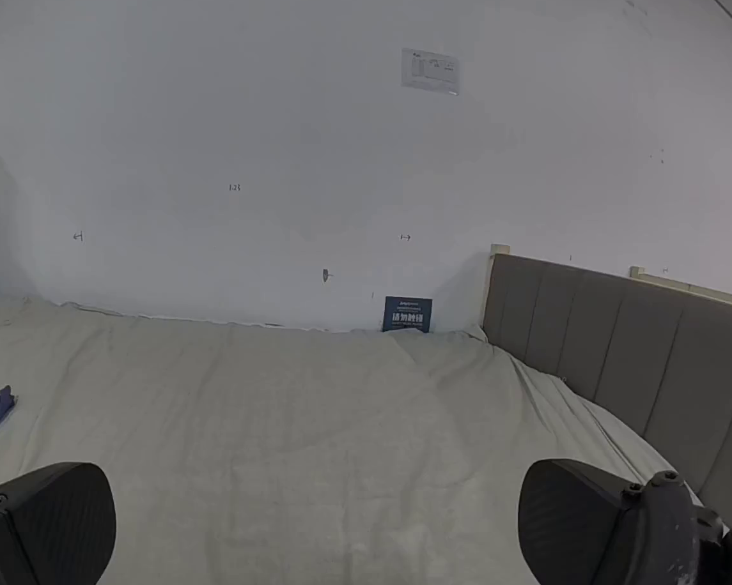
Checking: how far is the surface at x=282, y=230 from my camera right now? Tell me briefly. 1212 millimeters, roughly.
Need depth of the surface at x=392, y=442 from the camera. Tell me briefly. Close to 564 millimeters.
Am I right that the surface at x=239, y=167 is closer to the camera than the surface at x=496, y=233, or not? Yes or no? yes
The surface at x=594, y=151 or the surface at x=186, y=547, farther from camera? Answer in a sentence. The surface at x=594, y=151 is farther.
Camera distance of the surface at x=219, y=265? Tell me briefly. Around 1198 millimeters.
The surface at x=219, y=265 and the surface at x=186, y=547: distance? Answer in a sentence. It comes to 1027 millimeters.
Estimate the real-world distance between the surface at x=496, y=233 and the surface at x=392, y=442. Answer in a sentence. That's roughly 1002 millimeters.
